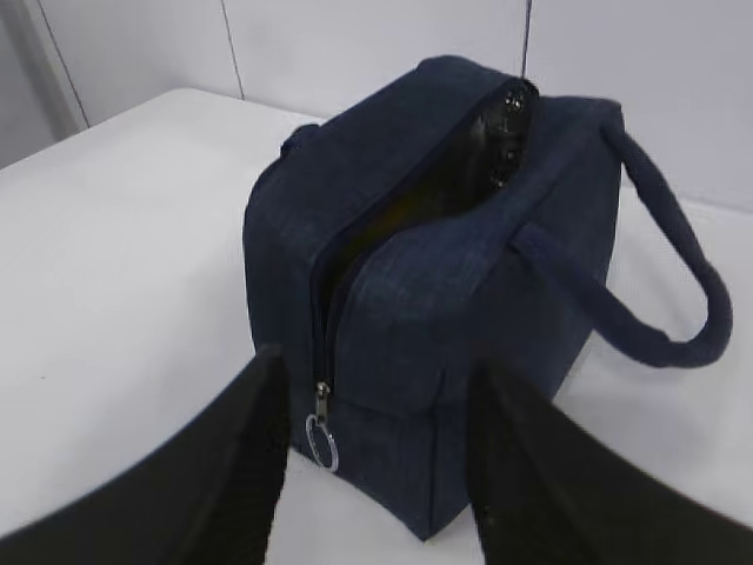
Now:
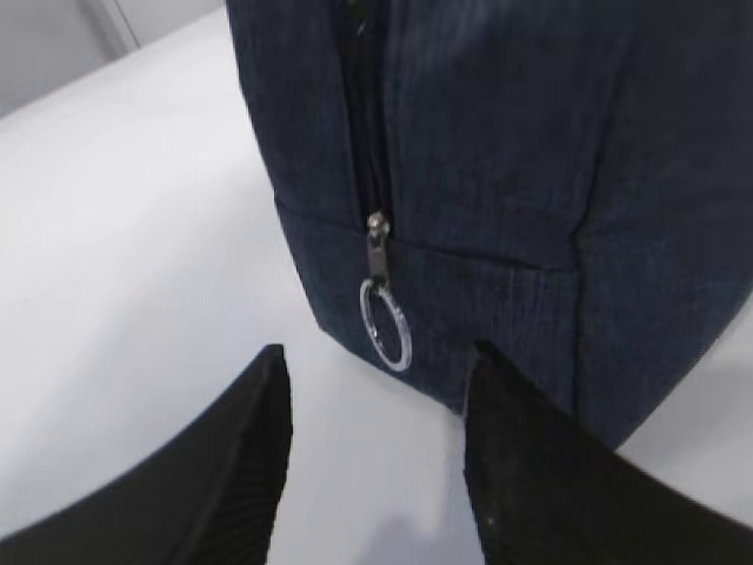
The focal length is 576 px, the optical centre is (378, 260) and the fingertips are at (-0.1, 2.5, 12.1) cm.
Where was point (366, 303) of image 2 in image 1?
[309, 427]
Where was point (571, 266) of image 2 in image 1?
[429, 422]
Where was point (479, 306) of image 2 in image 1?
[379, 440]
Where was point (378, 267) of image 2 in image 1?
[321, 411]
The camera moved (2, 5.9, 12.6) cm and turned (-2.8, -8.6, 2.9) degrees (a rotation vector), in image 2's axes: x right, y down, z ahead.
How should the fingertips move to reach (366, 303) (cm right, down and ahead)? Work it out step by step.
Same point in image 1: (309, 427)
Lens distortion: small
With the camera's turn undone = (309, 427) rotated by (2.8, 8.6, -2.9) degrees = (404, 397)
Disparity in y = 397 − 303 = 94 px
Pixels from centre = 397 − 260 = 137 px
Depth = (focal length × move down − pixels from centre × move ahead) / disparity = (576 × 5.9 − 137 × 12.6) / 94 = (3398.4 − 1726.2) / 94 = 1672.2 / 94 = 17.8 cm
Right of the camera = (x − centre x) × depth / focal length = (366 − 378) × 17.8 / 576 = -0.4 cm
Down from the camera = (y − centre y) × depth / focal length = (303 − 260) × 17.8 / 576 = 1.3 cm
From the fingertips = (right, down, depth) − fingertips = (-0.4, 1.3, 17.8) − (-0.1, 2.5, 12.1) = (-0.3, -1.2, 5.7) cm
If I closed now, would that point be between the fingertips? no
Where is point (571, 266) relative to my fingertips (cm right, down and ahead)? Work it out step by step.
Same point in image 1: (429, 422)
Lens distortion: small
With the camera's turn undone = (429, 422) rotated by (2.8, 8.6, -2.9) degrees = (524, 391)
Disparity in y = 391 − 266 = 125 px
Pixels from centre = 391 − 260 = 131 px
Depth = (focal length × move down − pixels from centre × move ahead) / disparity = (576 × 5.9 − 131 × 12.6) / 125 = (3398.4 − 1650.6) / 125 = 1747.8 / 125 = 14.0 cm
Right of the camera = (x − centre x) × depth / focal length = (571 − 378) × 14.0 / 576 = 4.7 cm
Down from the camera = (y − centre y) × depth / focal length = (266 − 260) × 14.0 / 576 = 0.1 cm
From the fingertips = (right, down, depth) − fingertips = (4.7, 0.1, 14.0) − (-0.1, 2.5, 12.1) = (4.8, -2.4, 1.9) cm
If I closed now, would that point be between the fingertips? no
